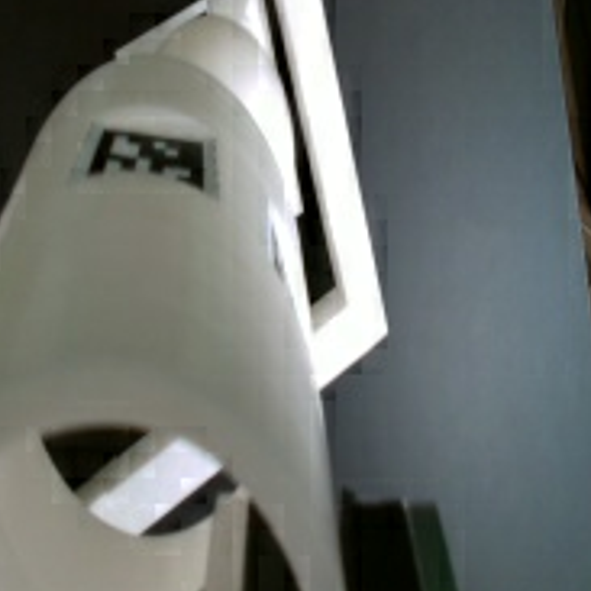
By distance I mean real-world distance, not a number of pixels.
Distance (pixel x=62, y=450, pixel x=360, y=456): 18.8 centimeters
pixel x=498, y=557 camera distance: 37.3 centimeters
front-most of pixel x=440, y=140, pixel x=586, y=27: pixel x=440, y=140
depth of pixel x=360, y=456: 34.6 centimeters
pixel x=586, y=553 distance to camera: 38.5 centimeters
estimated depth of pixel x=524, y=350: 35.7 centimeters
